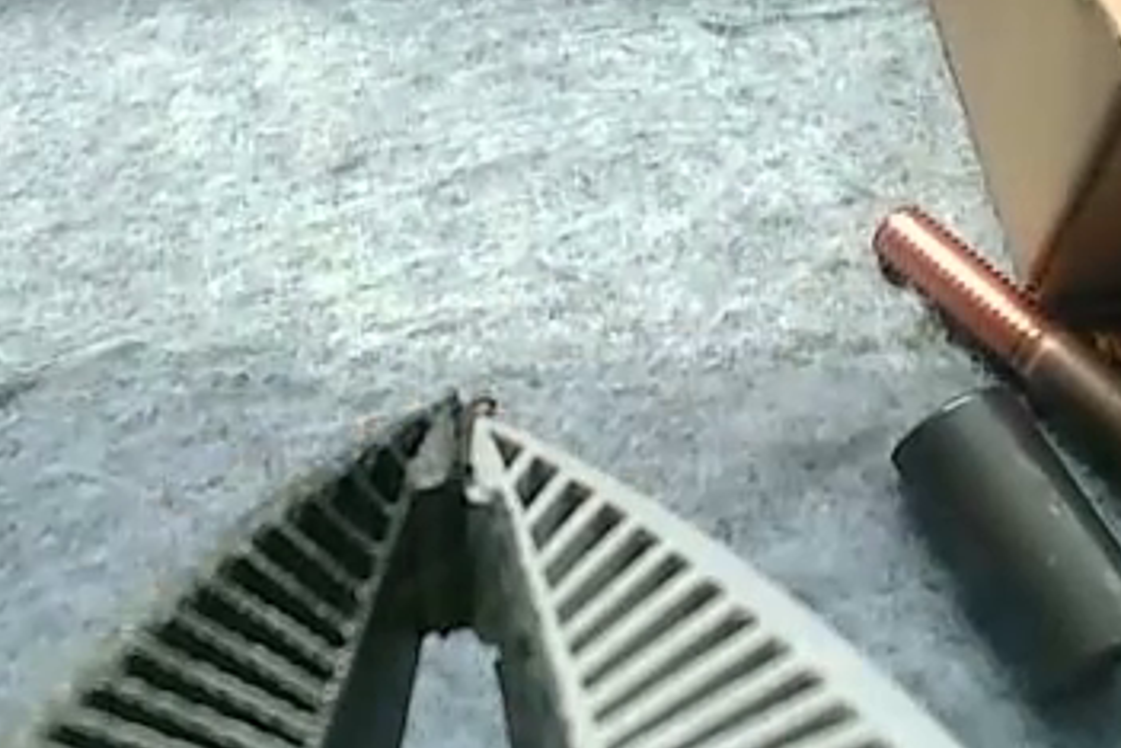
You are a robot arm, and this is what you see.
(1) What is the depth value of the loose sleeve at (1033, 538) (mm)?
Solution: Around 170 mm.
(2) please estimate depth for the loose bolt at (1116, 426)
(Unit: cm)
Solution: Around 18.5 cm.
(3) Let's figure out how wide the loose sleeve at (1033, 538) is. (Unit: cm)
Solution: Around 1.8 cm.
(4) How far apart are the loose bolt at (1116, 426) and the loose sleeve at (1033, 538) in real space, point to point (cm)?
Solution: Around 2.5 cm.
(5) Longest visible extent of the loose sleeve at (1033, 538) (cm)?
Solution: Around 3.4 cm.
